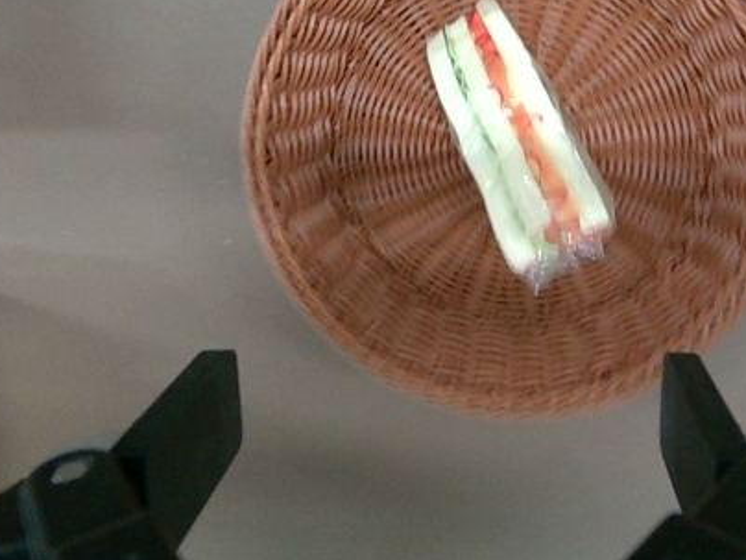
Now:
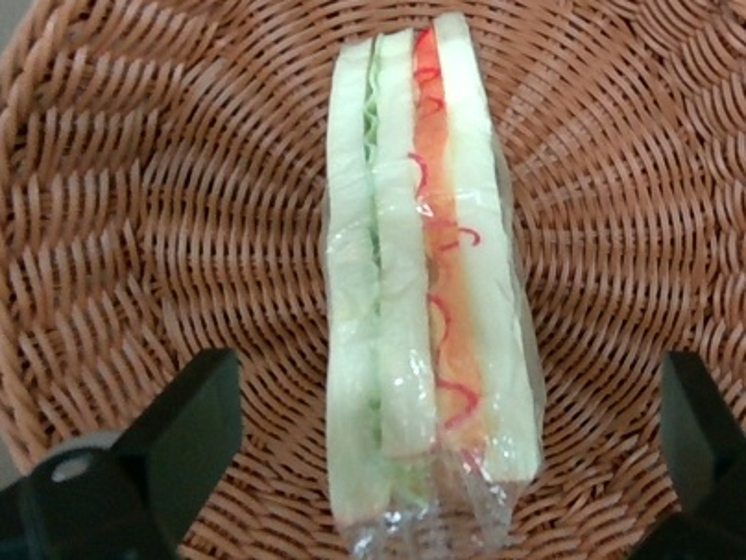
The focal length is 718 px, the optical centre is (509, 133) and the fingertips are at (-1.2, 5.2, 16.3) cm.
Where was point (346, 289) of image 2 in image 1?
[481, 165]
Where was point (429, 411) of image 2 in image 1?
[543, 204]
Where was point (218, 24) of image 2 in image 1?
[346, 54]
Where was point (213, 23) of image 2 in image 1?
[343, 54]
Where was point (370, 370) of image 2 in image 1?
[507, 199]
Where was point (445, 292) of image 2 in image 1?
[533, 149]
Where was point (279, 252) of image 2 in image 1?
[430, 179]
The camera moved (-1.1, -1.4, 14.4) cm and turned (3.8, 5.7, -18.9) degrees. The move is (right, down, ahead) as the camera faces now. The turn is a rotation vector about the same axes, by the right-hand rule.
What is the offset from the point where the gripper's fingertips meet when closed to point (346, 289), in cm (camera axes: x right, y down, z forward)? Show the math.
Match in image 1: (481, 165)
Lens distortion: small
Without the rotation = (481, 165) rotated by (-3.8, -5.7, 18.9) degrees = (393, 190)
Disparity in y = 190 - 289 = -99 px
Pixels from centre = 190 - 133 = 57 px
Depth = (focal length * move down - pixels from centre * move ahead) / disparity = (718 * (-1.4) - 57 * 14.4) / (-99) = (-1005.2 - 820.8) / (-99) = -1826 / (-99) = 18.4 cm
Right of the camera = (x - centre x) * depth / focal length = (346 - 509) * 18.4 / 718 = -4.2 cm
Down from the camera = (y - centre y) * depth / focal length = (289 - 133) * 18.4 / 718 = 4.0 cm
From the fingertips = (right, down, depth) - fingertips = (-4.2, 4.0, 18.4) - (-1.2, 5.2, 16.3) = (-3.0, -1.2, 2.1) cm
Would closing now pinch that exact spot? no
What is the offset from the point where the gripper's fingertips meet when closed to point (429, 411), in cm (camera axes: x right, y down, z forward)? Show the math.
Match in image 1: (543, 204)
Lens distortion: small
Without the rotation = (543, 204) rotated by (-3.8, -5.7, 18.9) degrees = (440, 247)
Disparity in y = 247 - 411 = -164 px
Pixels from centre = 247 - 133 = 114 px
Depth = (focal length * move down - pixels from centre * move ahead) / disparity = (718 * (-1.4) - 114 * 14.4) / (-164) = (-1005.2 - 1641.6) / (-164) = -2646.8 / (-164) = 16.1 cm
Right of the camera = (x - centre x) * depth / focal length = (429 - 509) * 16.1 / 718 = -1.8 cm
Down from the camera = (y - centre y) * depth / focal length = (411 - 133) * 16.1 / 718 = 6.2 cm
From the fingertips = (right, down, depth) - fingertips = (-1.8, 6.2, 16.1) - (-1.2, 5.2, 16.3) = (-0.6, 1.0, -0.2) cm
Would closing now pinch that exact spot? maybe
